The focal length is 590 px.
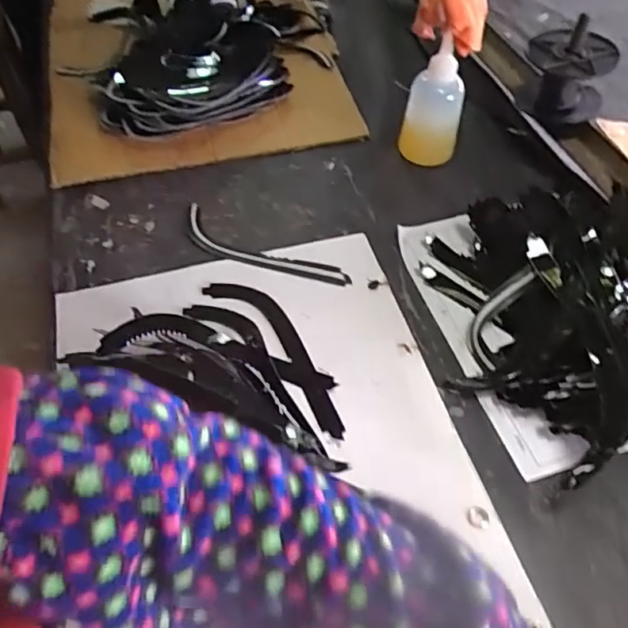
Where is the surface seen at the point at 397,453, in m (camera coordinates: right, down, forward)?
(0.067, 0.111, 0.470)

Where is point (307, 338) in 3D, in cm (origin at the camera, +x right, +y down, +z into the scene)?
(-0.6, 2.3, 55.0)

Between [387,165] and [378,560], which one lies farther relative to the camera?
[387,165]

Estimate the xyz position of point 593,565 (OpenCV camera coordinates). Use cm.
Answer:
(19.9, 17.9, 42.0)

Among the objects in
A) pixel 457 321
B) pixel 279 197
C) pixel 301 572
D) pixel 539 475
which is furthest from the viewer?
pixel 279 197

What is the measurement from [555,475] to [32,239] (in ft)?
6.006

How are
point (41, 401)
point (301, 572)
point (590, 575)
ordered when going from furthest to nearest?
1. point (590, 575)
2. point (301, 572)
3. point (41, 401)

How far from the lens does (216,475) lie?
0.272 metres

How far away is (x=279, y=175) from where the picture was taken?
2.329ft

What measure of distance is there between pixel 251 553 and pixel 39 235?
1.867m

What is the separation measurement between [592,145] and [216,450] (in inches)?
23.21

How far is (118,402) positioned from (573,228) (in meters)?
0.471

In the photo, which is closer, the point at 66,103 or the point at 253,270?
the point at 253,270

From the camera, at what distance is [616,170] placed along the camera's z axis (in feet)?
2.097

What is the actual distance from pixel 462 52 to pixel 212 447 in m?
0.534

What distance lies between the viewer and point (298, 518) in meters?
0.276

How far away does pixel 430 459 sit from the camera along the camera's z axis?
1.537ft

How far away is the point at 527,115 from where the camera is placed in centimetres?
70.3

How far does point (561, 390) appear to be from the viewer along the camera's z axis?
47.2cm

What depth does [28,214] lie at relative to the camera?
1903mm

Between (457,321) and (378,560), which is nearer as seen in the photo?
(378,560)

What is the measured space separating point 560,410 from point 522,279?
0.420ft

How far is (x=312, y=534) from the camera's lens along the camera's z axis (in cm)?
27.5
